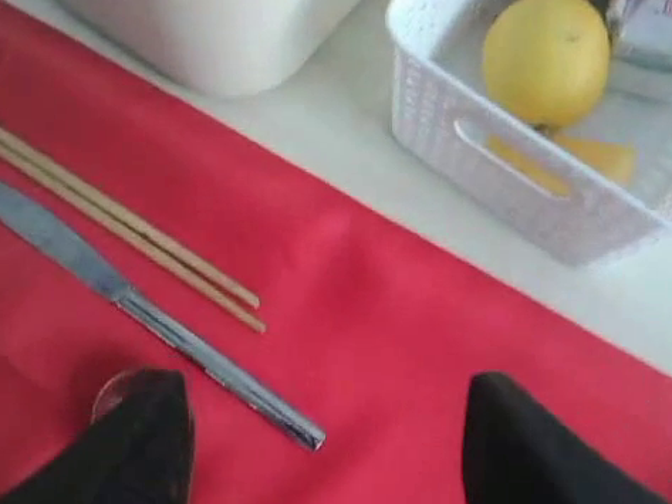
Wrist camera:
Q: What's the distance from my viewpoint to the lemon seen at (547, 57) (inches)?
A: Approx. 11.9 in.
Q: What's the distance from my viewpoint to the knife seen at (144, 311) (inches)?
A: Approx. 12.3 in.
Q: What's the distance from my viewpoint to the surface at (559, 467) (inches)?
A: Approx. 3.4 in.
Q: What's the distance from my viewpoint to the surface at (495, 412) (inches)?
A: Approx. 4.1 in.
